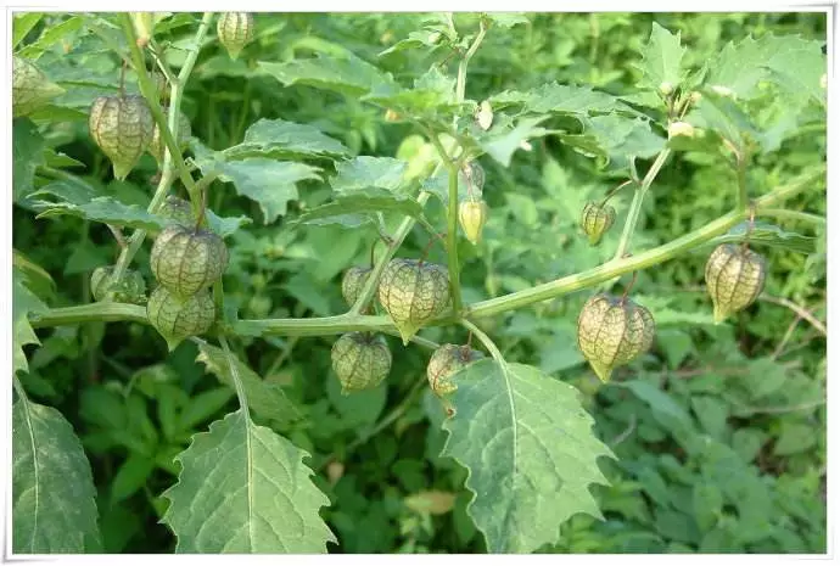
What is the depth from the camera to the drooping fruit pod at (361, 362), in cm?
37.9
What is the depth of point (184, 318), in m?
0.337
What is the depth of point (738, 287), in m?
0.353
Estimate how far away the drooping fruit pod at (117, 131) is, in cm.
33.8
